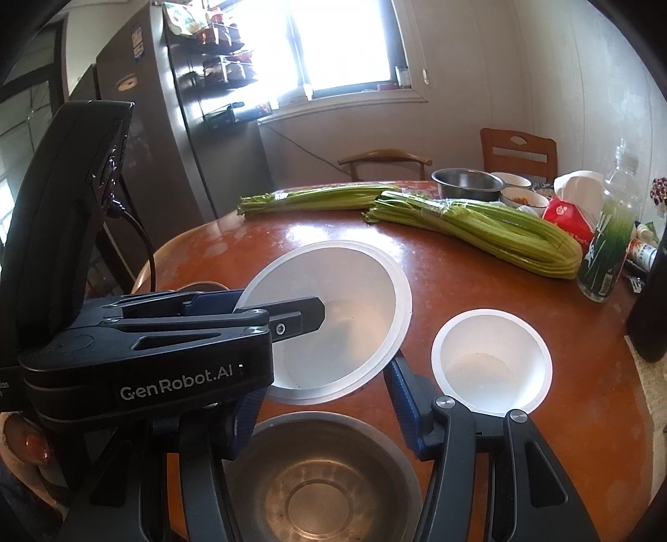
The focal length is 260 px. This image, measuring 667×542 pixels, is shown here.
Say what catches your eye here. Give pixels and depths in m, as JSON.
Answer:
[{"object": "small white bowl", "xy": [492, 363], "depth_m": 0.206}, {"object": "large bowl", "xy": [346, 309], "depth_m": 0.168}, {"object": "steel bowl", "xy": [317, 488], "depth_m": 0.158}]

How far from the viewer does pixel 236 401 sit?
0.260 feet

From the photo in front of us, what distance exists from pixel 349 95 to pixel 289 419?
1.39 m

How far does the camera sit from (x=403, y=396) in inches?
3.35

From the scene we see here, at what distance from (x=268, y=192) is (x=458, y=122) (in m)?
1.12

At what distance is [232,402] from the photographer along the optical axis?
0.258ft

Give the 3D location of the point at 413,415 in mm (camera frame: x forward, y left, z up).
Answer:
(72, -27, -42)

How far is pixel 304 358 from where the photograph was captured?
6.20 inches

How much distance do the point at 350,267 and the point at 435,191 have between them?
549 millimetres

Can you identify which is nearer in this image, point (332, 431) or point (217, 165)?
point (332, 431)

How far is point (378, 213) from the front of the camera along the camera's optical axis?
48.5cm

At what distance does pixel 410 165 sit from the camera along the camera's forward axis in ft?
3.85

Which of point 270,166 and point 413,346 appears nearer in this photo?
point 413,346

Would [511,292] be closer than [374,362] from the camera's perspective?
No

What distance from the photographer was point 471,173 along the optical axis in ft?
1.61

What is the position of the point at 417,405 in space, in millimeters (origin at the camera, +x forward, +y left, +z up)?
(74, -29, -39)

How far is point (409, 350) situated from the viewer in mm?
252

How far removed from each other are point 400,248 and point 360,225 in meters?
0.12
